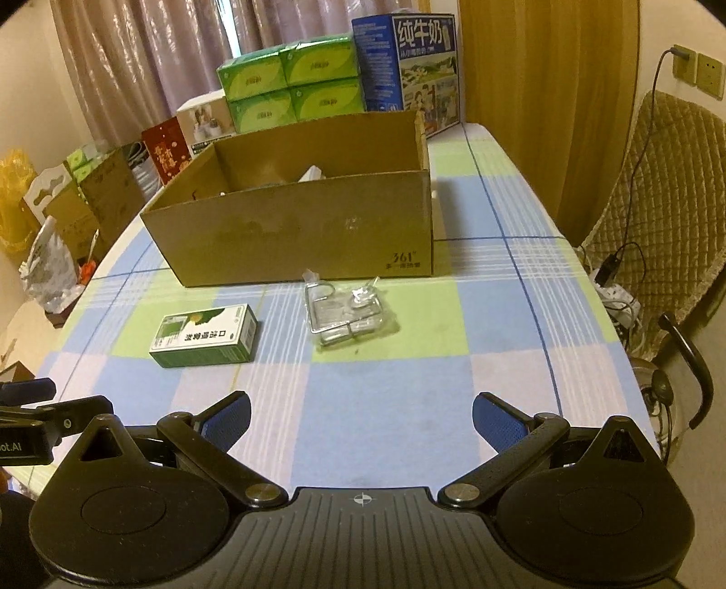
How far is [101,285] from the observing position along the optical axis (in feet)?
1.542

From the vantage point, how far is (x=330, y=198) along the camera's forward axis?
30.1 cm

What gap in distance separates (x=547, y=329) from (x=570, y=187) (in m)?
0.721

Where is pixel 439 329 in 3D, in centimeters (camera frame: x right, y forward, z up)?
(7.5, 31.8, -1.3)

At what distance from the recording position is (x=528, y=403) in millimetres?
252

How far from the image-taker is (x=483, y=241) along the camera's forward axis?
1.293 ft

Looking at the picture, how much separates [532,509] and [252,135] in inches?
21.21

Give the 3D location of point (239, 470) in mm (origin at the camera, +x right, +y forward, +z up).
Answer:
(-26, 65, -34)

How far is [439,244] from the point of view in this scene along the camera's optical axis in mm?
400

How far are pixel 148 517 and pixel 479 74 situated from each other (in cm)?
83.6

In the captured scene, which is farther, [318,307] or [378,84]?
[378,84]

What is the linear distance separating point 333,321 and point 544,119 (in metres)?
0.742

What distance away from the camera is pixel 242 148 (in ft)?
1.517

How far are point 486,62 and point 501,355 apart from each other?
2.183ft

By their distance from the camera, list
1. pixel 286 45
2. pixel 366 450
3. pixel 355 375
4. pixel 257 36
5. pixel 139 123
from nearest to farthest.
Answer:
pixel 366 450
pixel 355 375
pixel 286 45
pixel 257 36
pixel 139 123

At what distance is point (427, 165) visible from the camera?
28.2 centimetres

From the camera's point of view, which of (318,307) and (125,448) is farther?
(318,307)

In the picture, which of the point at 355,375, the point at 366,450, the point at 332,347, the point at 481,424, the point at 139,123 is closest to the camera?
the point at 481,424

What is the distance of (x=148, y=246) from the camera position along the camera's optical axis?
51.6 centimetres

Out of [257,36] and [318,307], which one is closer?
[318,307]

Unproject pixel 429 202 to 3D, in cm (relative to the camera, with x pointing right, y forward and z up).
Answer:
(6.3, 29.6, 10.4)

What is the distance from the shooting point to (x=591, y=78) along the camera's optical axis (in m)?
0.524

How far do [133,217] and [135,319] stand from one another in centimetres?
110.9
